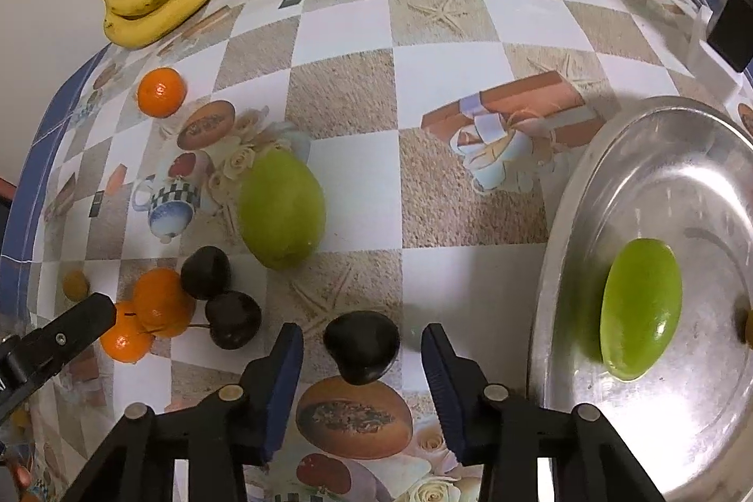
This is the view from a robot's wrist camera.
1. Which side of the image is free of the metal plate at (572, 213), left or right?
left
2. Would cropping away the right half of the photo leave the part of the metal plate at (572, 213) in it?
no
